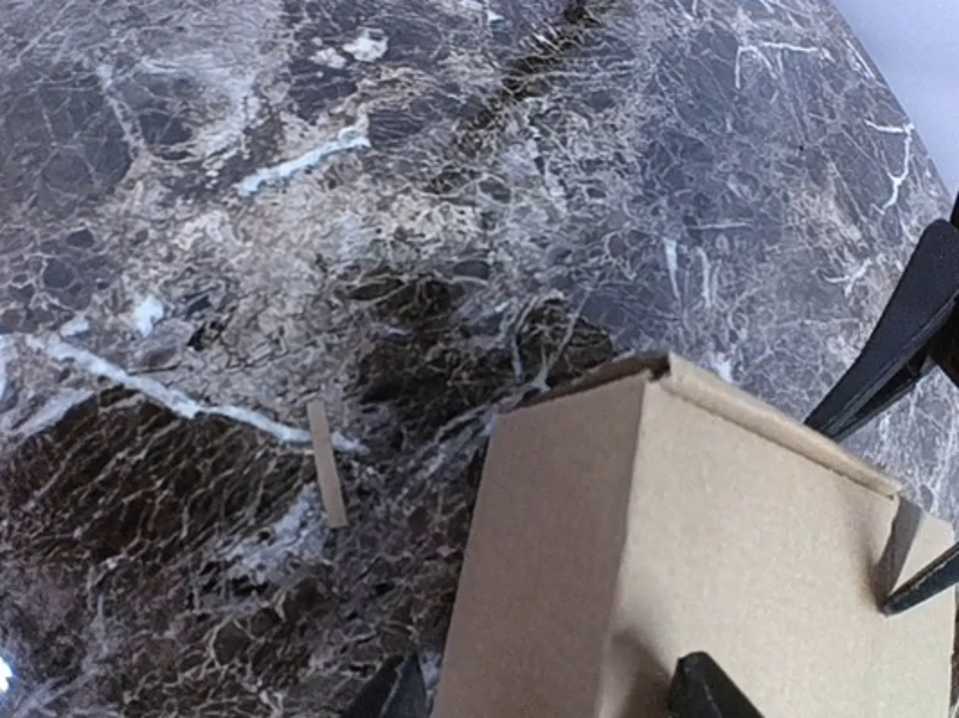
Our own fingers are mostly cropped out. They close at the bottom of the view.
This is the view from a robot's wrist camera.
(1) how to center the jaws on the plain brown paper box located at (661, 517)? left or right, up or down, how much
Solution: 18 mm to the right, 19 mm up.
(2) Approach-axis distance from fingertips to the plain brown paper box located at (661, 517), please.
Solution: 21 mm.
